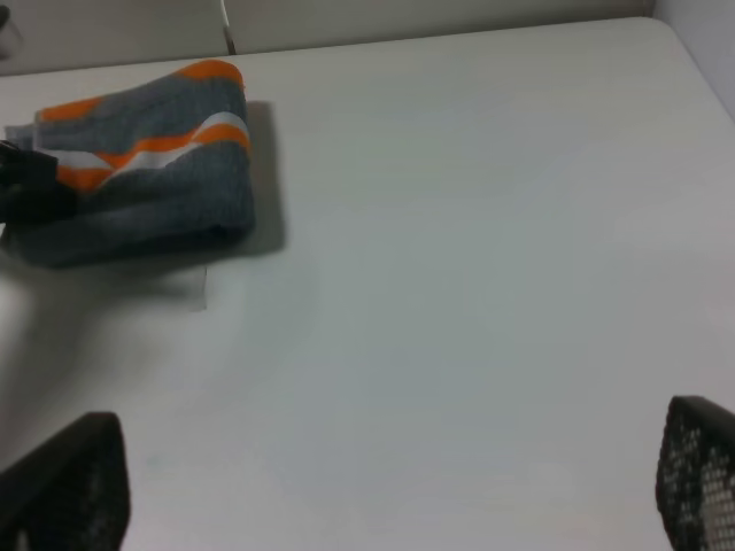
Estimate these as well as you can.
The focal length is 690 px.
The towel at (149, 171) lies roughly 42.7 cm from the fingertips.
